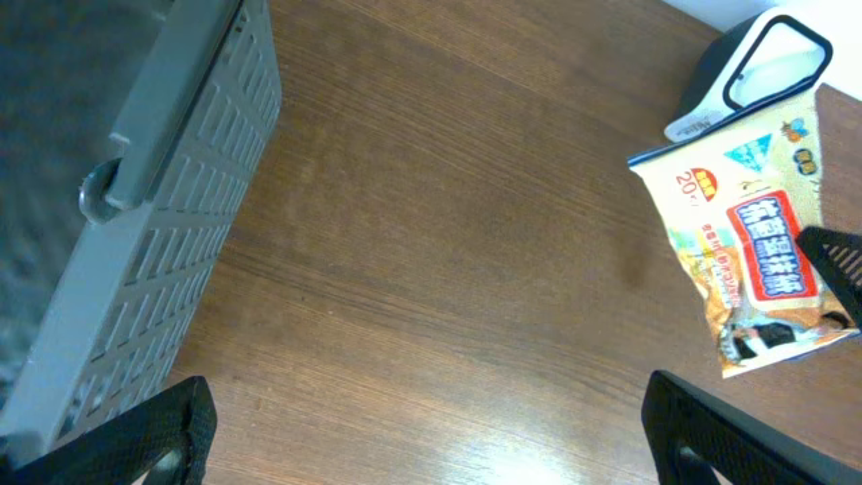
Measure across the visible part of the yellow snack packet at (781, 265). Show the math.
Actual span ≈ 19.1 cm
Edge pixels: (719, 124), (817, 347)
Span in pixels = √((817 - 719)² + (347 - 124)²) = 244 px
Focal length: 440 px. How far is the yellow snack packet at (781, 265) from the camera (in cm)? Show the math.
Distance from the camera = focal length · actual span / span in pixels = 440 · 19.1 / 244 = 34.4 cm
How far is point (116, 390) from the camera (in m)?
0.239
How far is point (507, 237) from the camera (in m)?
0.446
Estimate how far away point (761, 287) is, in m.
0.350
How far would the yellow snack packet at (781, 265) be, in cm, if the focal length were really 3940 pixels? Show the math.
Distance from the camera = focal length · actual span / span in pixels = 3940 · 19.1 / 244 = 308.4 cm
